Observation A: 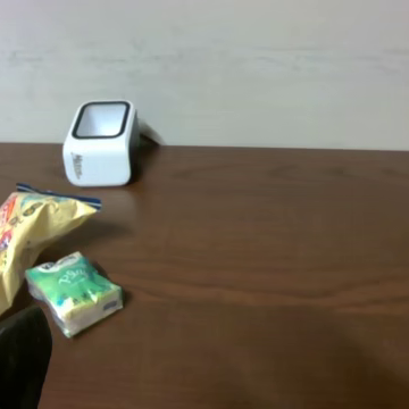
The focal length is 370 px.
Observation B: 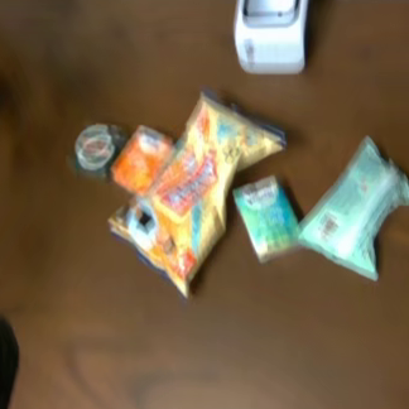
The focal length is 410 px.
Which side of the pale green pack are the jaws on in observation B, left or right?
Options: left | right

left

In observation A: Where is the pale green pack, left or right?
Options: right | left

left

